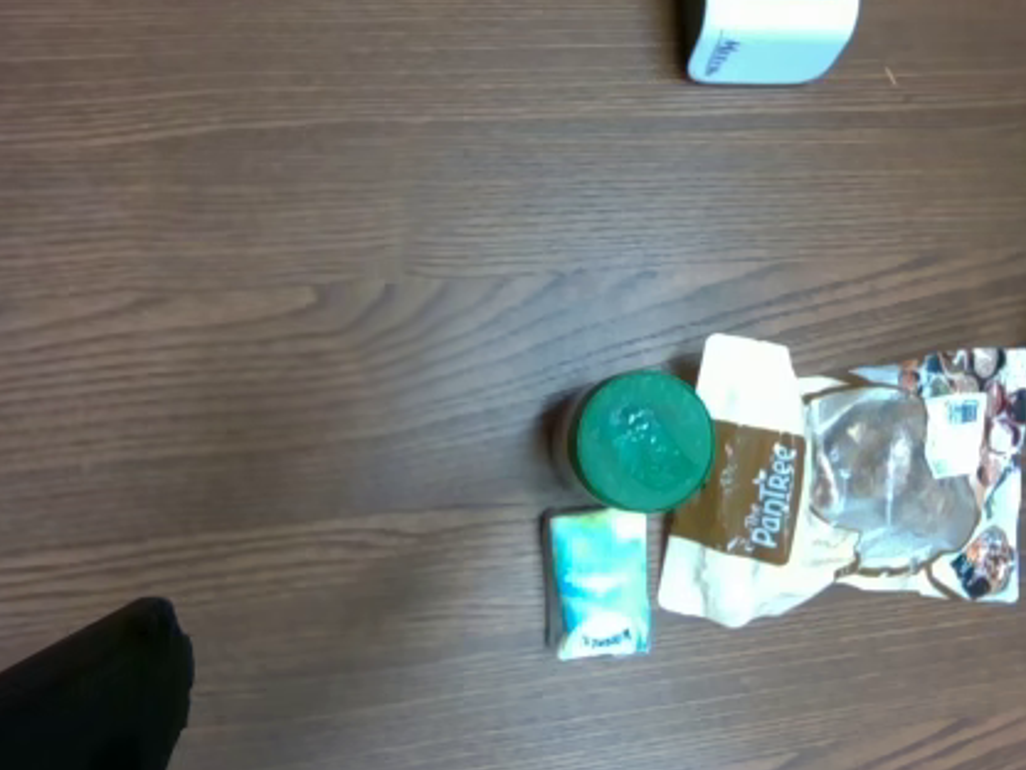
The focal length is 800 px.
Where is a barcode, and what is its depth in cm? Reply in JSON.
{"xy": [963, 408], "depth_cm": 48.0}
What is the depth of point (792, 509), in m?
0.428
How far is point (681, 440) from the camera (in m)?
0.372
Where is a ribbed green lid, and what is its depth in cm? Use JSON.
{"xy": [640, 430], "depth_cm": 36.9}
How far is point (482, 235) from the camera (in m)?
0.448
